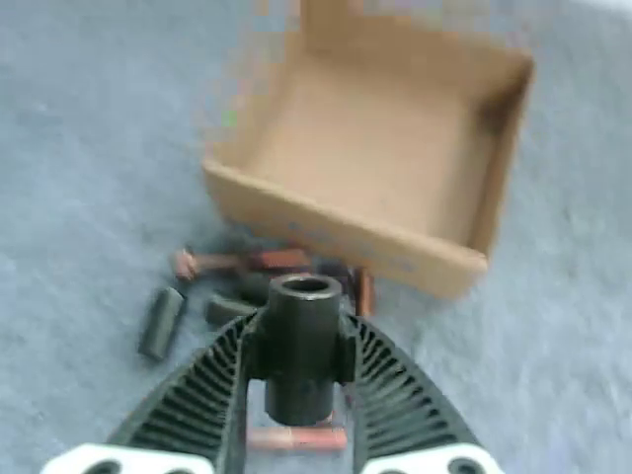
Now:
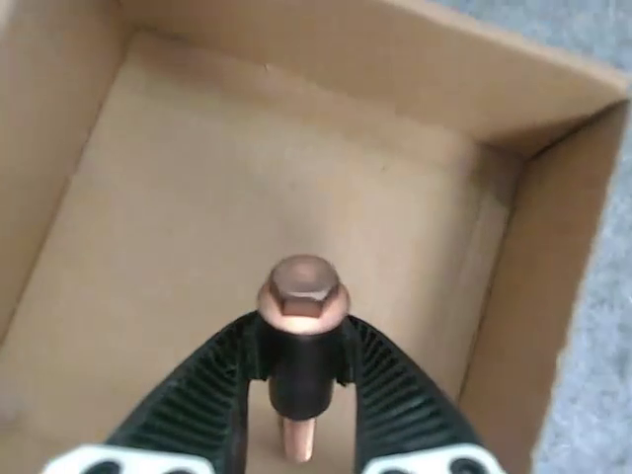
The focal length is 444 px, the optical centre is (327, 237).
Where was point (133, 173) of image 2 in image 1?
[309, 104]
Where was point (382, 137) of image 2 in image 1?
[434, 97]
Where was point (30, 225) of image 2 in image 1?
[270, 108]
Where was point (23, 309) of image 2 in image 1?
[253, 155]
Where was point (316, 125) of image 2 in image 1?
[400, 91]
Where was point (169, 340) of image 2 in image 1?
[324, 175]
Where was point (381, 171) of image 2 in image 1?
[434, 111]
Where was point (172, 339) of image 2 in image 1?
[326, 175]
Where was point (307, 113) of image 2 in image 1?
[396, 85]
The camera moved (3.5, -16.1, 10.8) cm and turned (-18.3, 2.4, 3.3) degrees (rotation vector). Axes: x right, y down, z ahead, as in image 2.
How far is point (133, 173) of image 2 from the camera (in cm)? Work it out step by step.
In image 1: (309, 104)
Lens distortion: small
With the camera's turn undone = (309, 104) rotated by (18.3, -2.4, -3.3) degrees = (272, -72)
Disparity in y = -72 − 173 = -245 px
Pixels from centre = -72 − 237 = -309 px
Depth = (focal length × move down − pixels from centre × move ahead) ÷ disparity = (444 × (-16.1) − (-309) × 10.8) ÷ (-245) = (-7148.4 − (-3337.2)) ÷ (-245) = -3811.2 ÷ (-245) = 15.6 cm
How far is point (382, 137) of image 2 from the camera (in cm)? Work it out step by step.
In image 1: (434, 97)
Lens distortion: small
With the camera's turn undone = (434, 97) rotated by (18.3, -2.4, -3.3) degrees = (417, -88)
Disparity in y = -88 − 137 = -225 px
Pixels from centre = -88 − 237 = -325 px
Depth = (focal length × move down − pixels from centre × move ahead) ÷ disparity = (444 × (-16.1) − (-325) × 10.8) ÷ (-225) = (-7148.4 − (-3510)) ÷ (-225) = -3638.4 ÷ (-225) = 16.2 cm
